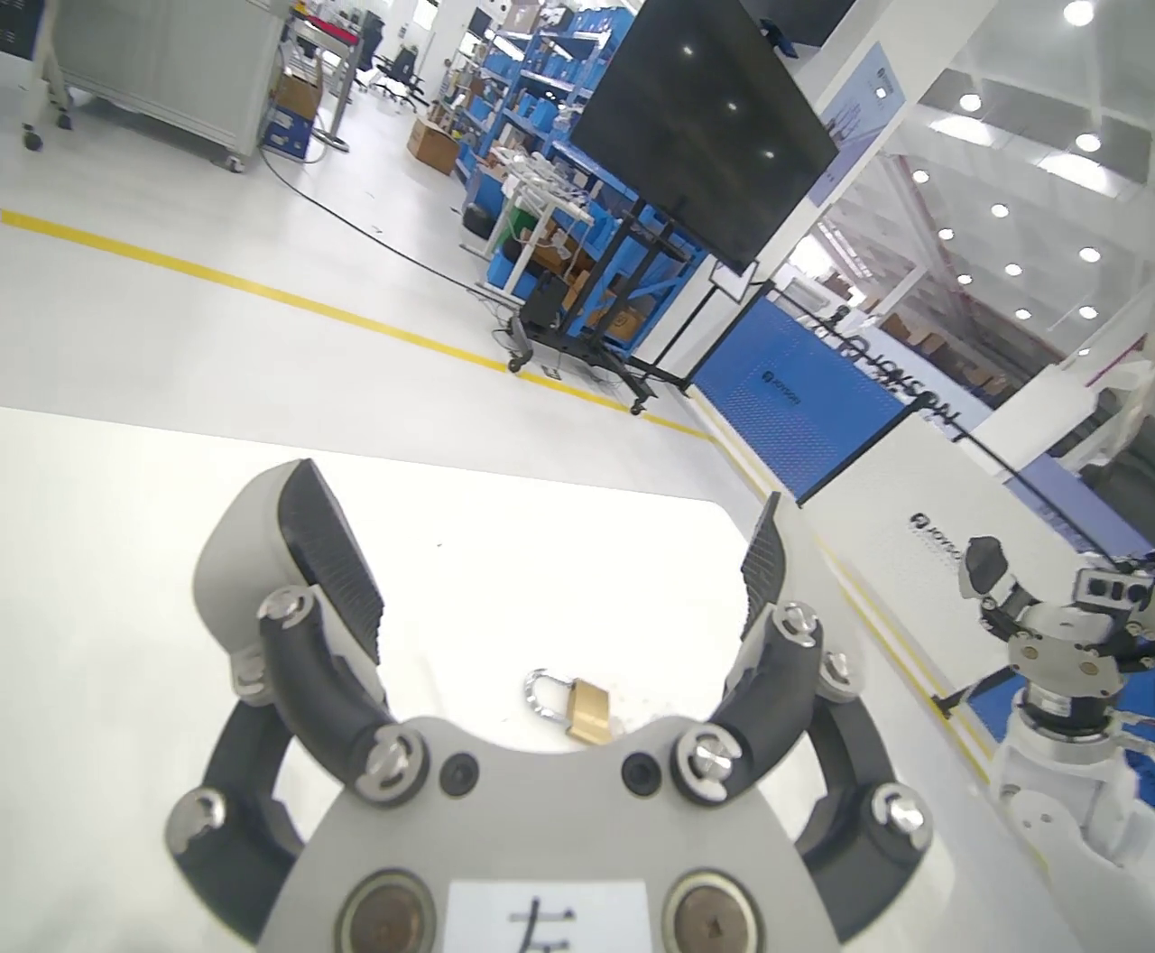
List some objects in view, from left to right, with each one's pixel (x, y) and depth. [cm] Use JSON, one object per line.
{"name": "blue box", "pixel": [288, 133], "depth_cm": 268.6}
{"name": "cardboard box", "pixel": [297, 100], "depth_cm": 258.9}
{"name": "black office chair", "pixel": [401, 70], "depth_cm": 540.2}
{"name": "cardboard box", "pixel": [432, 146], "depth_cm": 480.6}
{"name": "blue storage bin", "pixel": [483, 189], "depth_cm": 401.8}
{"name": "blue storage bin", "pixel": [499, 271], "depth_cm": 302.6}
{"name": "black TV stand", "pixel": [537, 321], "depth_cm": 243.5}
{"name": "blue storage bin", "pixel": [545, 112], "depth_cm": 368.2}
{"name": "brass padlock", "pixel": [586, 719], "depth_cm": 33.3}
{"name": "cardboard box", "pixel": [628, 322], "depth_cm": 332.1}
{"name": "black flat screen TV", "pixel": [694, 110], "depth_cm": 196.4}
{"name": "blue partition panel", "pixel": [804, 408], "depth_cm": 311.2}
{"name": "white partition panel", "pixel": [901, 520], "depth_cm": 258.4}

